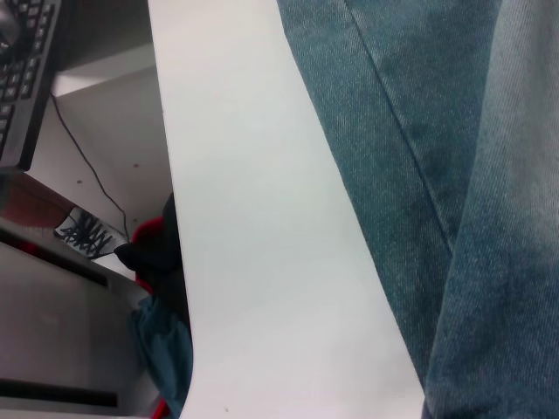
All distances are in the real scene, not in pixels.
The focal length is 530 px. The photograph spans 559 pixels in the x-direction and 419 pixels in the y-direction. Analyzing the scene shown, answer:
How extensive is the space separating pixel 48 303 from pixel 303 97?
1.384 feet

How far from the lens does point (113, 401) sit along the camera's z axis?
0.621 metres

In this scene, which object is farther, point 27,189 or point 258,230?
point 27,189

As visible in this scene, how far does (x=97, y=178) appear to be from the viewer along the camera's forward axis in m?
0.822

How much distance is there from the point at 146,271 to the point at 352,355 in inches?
22.13

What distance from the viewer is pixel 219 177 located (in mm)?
277

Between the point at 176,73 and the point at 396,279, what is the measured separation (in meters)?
0.182

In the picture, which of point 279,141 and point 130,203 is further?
point 130,203

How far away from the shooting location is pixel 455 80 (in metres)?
0.251

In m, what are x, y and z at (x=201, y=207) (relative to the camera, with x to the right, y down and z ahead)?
(-0.044, -0.002, 0.273)

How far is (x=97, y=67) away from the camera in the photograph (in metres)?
0.642

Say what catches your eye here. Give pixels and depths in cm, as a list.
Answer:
- shorts [437, 131]: 24.3 cm
- keyboard [22, 70]: 64.5 cm
- floor [131, 183]: 85.8 cm

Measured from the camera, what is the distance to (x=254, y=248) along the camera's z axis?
0.255 meters

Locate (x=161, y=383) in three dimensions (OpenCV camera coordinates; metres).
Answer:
(-0.160, 0.223, 0.687)

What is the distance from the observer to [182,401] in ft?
2.209

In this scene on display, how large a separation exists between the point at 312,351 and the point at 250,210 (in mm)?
76

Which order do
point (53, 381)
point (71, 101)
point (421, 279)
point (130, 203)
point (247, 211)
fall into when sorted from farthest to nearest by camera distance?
point (130, 203)
point (71, 101)
point (53, 381)
point (247, 211)
point (421, 279)

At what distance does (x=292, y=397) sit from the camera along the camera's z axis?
0.734 ft
